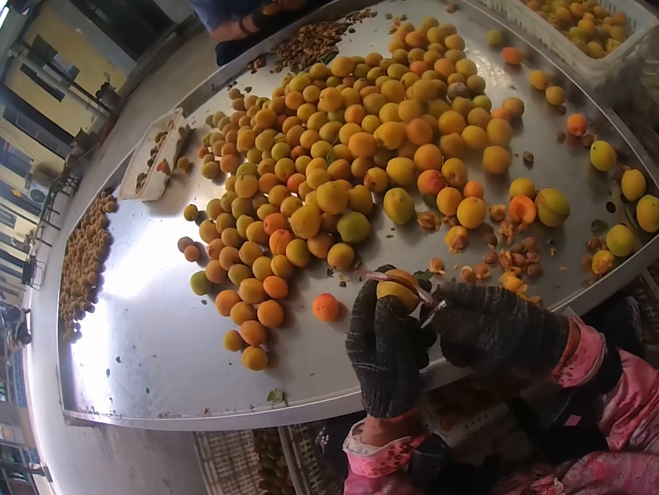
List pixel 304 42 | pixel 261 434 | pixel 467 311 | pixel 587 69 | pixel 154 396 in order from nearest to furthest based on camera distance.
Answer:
pixel 467 311, pixel 587 69, pixel 154 396, pixel 304 42, pixel 261 434

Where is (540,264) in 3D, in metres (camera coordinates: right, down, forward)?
(0.284, 0.027, 0.318)

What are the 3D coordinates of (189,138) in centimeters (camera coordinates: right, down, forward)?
(-46.0, -34.1, 81.0)

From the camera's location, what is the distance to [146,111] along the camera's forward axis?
81.77 inches

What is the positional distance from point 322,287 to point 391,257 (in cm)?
12.3

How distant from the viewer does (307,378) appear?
417 millimetres

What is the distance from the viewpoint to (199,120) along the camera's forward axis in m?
0.818

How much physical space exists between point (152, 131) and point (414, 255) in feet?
3.203

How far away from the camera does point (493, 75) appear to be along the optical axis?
1.399 ft

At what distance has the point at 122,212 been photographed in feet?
2.912

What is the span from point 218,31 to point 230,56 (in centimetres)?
11.3

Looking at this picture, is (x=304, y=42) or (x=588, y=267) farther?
(x=304, y=42)

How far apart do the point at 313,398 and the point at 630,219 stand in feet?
1.833

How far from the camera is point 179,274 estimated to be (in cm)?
61.8

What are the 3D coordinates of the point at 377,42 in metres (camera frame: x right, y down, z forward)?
(0.109, -0.516, 0.591)

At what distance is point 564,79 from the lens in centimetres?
32.8

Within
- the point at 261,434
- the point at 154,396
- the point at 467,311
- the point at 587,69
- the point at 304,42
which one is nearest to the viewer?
the point at 467,311

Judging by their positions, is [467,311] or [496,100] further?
[496,100]

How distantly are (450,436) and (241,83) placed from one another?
1088 millimetres

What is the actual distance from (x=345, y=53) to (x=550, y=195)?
602 millimetres

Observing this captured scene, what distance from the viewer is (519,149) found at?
0.384m

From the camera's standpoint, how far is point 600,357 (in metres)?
0.163

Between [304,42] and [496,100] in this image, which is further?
[304,42]
